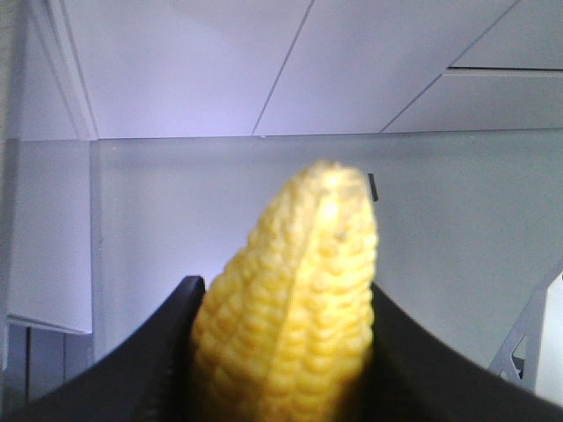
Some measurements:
Determine whether the spot at [248, 155] is located at a distance greater than 3 m from the camera. Answer yes or no.
No.

Estimate the camera's range to the spot at [478, 339].
1.34 m.

what is distance of the spot at [265, 102] to the camera
1.07 m.

distance camera the spot at [415, 296]
1.34 m.

If I drew a straight line from the spot at [257, 152] to the spot at [265, 102], how long would it be?
0.33 m.

What's the z-distance of the spot at [459, 135] from the camera?
1.60 m.

Please tell me the depth of the spot at [520, 135] as seen from the camera.
1.66 m.

